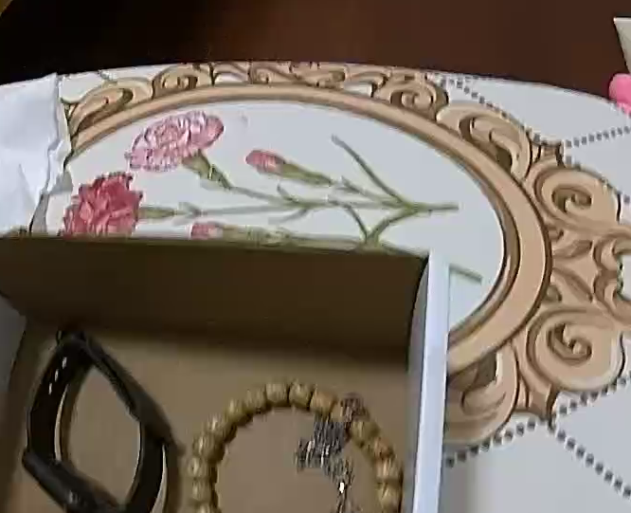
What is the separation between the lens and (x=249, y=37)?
1009 millimetres

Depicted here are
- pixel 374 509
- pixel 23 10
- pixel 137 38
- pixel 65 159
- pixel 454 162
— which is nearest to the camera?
pixel 374 509

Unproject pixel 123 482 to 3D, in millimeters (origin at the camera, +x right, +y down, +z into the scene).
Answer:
(-73, 80, 196)

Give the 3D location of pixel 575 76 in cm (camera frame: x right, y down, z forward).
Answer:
(43.7, -33.3, 91.9)

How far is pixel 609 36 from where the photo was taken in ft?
3.214

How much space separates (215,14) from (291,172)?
925 millimetres

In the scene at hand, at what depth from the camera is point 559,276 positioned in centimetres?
22.5

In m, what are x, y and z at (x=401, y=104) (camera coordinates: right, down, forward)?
(0.040, -0.075, 0.279)

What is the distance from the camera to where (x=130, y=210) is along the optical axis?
26.1cm

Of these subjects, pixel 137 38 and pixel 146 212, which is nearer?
pixel 146 212

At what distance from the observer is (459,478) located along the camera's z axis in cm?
18.8

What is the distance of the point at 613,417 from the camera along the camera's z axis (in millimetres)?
193

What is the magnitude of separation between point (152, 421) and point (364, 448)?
0.244ft

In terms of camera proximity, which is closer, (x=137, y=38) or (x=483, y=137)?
(x=483, y=137)

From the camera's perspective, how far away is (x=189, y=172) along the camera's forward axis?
26.9 centimetres

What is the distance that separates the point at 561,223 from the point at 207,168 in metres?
0.161

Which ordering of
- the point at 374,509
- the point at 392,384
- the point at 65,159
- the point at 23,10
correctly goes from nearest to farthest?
1. the point at 374,509
2. the point at 392,384
3. the point at 65,159
4. the point at 23,10

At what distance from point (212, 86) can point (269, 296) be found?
0.511 ft

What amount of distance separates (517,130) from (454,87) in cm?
4.0

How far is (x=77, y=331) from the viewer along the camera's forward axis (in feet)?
0.693

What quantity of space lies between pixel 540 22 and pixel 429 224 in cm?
95.2

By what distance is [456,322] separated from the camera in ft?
0.716
